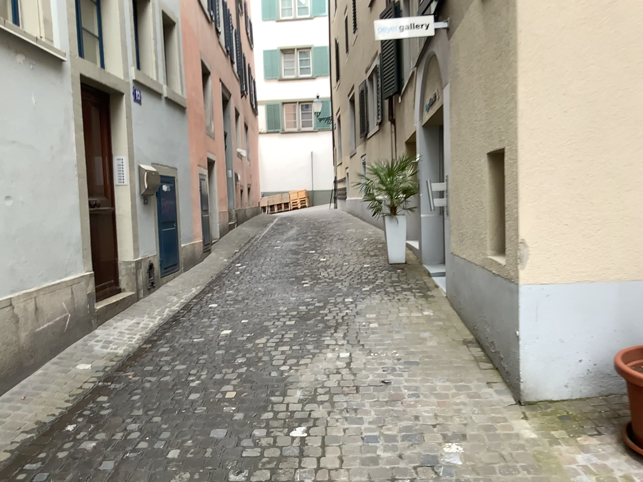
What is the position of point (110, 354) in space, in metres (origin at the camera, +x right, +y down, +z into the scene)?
(-1.68, 0.92, 4.36)

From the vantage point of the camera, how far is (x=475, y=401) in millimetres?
3234

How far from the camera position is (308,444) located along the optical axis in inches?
111

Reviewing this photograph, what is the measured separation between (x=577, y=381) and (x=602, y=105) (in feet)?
5.33

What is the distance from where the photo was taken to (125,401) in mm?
3465

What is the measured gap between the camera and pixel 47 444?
116 inches

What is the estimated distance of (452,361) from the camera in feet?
12.8

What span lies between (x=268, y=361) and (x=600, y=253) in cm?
239

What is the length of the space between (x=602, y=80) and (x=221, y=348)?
11.0 ft

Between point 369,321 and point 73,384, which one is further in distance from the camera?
point 369,321

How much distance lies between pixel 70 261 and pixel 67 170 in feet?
2.49

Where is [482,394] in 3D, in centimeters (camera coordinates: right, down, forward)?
(104, 96, 333)

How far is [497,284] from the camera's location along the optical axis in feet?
11.5

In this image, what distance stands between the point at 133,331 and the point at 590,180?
3.96 m

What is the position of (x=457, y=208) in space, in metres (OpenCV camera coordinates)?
(1.27, -0.30, 4.80)

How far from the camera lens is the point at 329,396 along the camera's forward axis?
3387mm

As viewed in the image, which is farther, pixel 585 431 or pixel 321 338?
pixel 321 338

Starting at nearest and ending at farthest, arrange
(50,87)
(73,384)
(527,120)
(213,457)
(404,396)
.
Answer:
(213,457), (527,120), (404,396), (73,384), (50,87)

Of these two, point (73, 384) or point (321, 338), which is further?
point (321, 338)

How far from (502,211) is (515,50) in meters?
0.97

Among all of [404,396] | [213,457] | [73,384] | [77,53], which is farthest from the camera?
[77,53]

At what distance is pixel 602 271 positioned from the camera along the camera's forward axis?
3.15 m

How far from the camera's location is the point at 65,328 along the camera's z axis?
4340 mm
